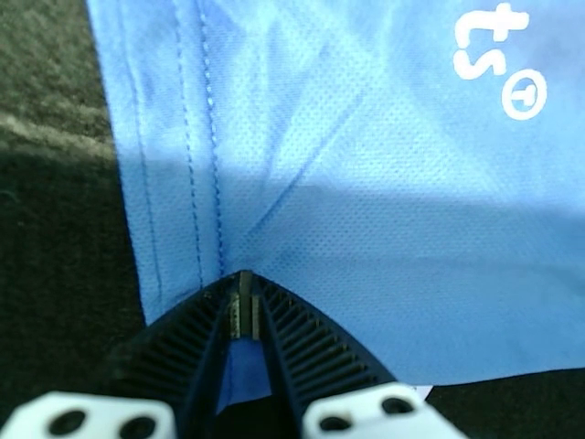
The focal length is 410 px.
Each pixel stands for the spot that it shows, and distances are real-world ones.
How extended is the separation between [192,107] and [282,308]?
0.061 m

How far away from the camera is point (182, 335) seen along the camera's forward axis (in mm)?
97

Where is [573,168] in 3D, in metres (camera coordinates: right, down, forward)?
(0.103, -0.016, 0.148)

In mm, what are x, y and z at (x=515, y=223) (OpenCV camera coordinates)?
(82, 3, 148)

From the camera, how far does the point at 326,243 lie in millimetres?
136

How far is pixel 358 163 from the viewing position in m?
0.131

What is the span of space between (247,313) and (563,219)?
0.391 feet

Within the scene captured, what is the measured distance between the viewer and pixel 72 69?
0.364ft

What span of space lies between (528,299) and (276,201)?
106 mm

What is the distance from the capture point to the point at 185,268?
0.127 metres

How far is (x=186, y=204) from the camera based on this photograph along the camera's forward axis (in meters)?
0.123

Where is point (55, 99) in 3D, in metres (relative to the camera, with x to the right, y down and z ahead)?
(-0.061, -0.031, 0.113)

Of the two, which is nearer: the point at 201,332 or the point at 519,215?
the point at 201,332

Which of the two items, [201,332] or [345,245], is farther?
[345,245]

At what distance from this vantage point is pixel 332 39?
12.2 centimetres

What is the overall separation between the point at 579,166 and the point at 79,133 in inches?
6.52

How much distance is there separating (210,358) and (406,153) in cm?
8.6

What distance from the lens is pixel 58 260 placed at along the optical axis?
12.4cm

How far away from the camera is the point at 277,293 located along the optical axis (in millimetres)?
114

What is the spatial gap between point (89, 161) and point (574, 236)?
168mm
